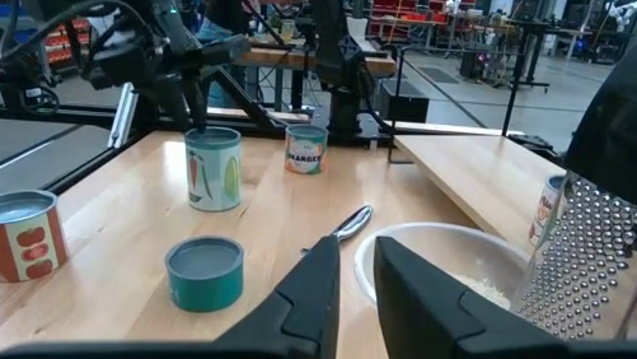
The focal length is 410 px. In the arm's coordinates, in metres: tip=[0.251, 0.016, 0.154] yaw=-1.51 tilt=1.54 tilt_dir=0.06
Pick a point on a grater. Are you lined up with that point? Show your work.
Grater: at (626, 280)
Spot straight below the gripper: below the image
Offset right in the image: about 0.119 m
Offset up in the image: about 0.050 m
Image right, in the arm's axes = (cos(yaw), sin(yaw)) = (cos(-1.51), sin(-1.51)) = (0.061, -0.998)
Image up, in the arm's axes = (-sin(yaw), cos(yaw)) = (0.998, 0.061)
Move = offset right * image right + offset up * image up = 0.119 * (0.061, -0.998) + 0.050 * (0.998, 0.061) = (0.057, -0.116) m
New position = tip + move = (0.251, 0.016) + (0.057, -0.116) = (0.308, -0.100) m
Distance to move = sqrt(0.057^2 + (-0.116)^2) = 0.129 m
Lined up (within 0.02 m)? 0.129 >= 0.02, so no
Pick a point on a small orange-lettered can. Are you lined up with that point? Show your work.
Small orange-lettered can: at (13, 218)
Spot straight below the gripper: below the image
Offset right in the image: about -0.268 m
Offset up in the image: about 0.216 m
Image right, in the arm's axes = (cos(yaw), sin(yaw)) = (cos(-1.51), sin(-1.51)) = (0.061, -0.998)
Image up, in the arm's axes = (-sin(yaw), cos(yaw)) = (0.998, 0.061)
Move = offset right * image right + offset up * image up = -0.268 * (0.061, -0.998) + 0.216 * (0.998, 0.061) = (0.199, 0.281) m
New position = tip + move = (0.251, 0.016) + (0.199, 0.281) = (0.450, 0.297) m
Distance to move = sqrt(0.199^2 + 0.281^2) = 0.344 m
Lined up (within 0.02 m)? 0.344 >= 0.02, so no
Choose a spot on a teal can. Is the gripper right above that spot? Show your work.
Teal can: at (211, 145)
Spot straight below the gripper: below the image
Offset right in the image: about -0.129 m
Offset up in the image: about 0.345 m
Image right, in the arm's axes = (cos(yaw), sin(yaw)) = (cos(-1.51), sin(-1.51)) = (0.061, -0.998)
Image up, in the arm's axes = (-sin(yaw), cos(yaw)) = (0.998, 0.061)
Move = offset right * image right + offset up * image up = -0.129 * (0.061, -0.998) + 0.345 * (0.998, 0.061) = (0.336, 0.150) m
New position = tip + move = (0.251, 0.016) + (0.336, 0.150) = (0.587, 0.166) m
Distance to move = sqrt(0.336^2 + 0.150^2) = 0.368 m
Lined up (within 0.02 m)? 0.368 >= 0.02, so no
